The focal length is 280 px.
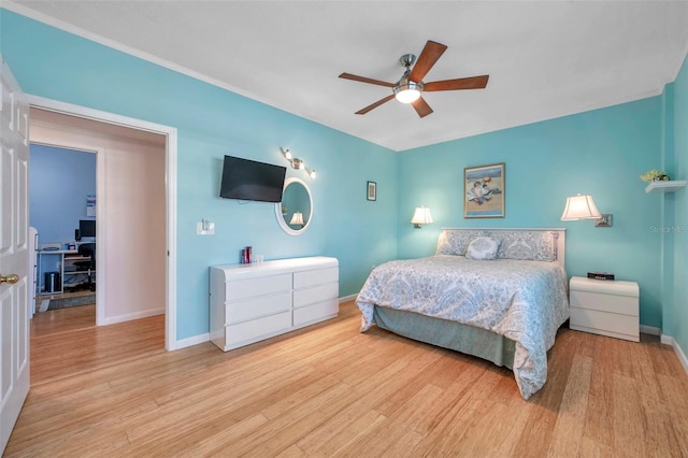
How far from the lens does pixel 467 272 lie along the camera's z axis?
270 centimetres

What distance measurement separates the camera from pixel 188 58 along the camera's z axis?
2.58 metres

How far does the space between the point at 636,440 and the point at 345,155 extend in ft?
13.2

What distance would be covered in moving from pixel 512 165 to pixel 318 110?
9.46 feet

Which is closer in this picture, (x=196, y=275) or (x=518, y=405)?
(x=518, y=405)

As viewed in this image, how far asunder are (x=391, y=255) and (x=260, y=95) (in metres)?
3.51

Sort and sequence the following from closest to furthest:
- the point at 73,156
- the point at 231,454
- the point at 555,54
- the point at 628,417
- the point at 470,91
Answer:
the point at 231,454 → the point at 628,417 → the point at 555,54 → the point at 470,91 → the point at 73,156

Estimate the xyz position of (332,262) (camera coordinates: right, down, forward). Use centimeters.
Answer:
(-14, 43, 361)

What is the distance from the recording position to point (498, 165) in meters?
4.22

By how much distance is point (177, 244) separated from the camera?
2738mm

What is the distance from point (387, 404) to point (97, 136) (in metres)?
4.23

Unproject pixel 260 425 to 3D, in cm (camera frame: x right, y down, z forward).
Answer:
(-50, 118, 171)

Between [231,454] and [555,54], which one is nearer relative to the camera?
[231,454]

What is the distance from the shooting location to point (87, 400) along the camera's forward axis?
1.93 m

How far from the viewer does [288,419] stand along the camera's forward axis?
1.75 meters

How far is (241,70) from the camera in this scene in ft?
9.05

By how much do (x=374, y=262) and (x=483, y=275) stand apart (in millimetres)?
2566

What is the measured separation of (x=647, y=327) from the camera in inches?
124

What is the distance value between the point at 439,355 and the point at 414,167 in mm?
3506

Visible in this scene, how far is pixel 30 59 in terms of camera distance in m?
2.07

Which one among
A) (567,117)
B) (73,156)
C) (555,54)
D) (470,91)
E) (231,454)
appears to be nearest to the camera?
(231,454)

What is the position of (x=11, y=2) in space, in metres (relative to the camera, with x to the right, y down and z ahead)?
(-2.33, -1.58, 1.98)
